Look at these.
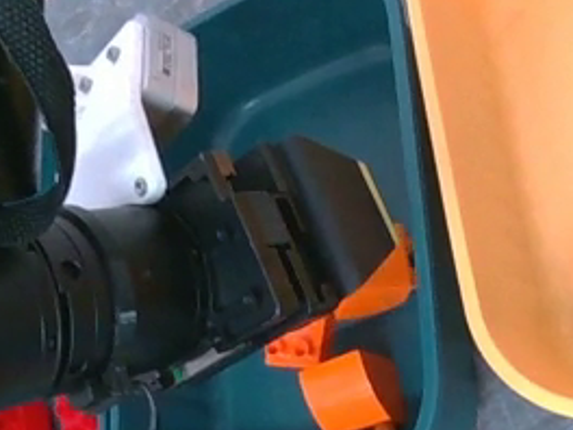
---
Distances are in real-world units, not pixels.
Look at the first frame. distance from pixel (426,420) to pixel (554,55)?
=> About 175 mm apart.
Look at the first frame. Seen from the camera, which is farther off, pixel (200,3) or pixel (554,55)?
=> It's pixel (200,3).
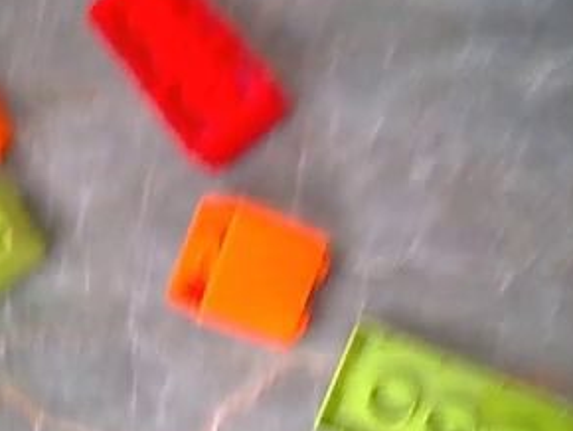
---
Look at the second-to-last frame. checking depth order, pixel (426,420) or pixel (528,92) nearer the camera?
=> Pretty sure it's pixel (426,420).
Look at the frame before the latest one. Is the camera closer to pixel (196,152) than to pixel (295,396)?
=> Nope
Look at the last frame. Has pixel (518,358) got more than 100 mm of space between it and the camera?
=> Yep
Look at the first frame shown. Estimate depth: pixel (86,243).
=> 247 mm or so.
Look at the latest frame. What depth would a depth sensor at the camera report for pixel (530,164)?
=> Estimated at 214 mm.
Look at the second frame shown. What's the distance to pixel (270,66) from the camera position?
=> Depth: 245 mm.
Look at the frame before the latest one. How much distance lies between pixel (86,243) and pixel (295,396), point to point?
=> 183 mm or so.
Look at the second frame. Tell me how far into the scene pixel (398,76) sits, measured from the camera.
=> It's roughly 232 mm from the lens.
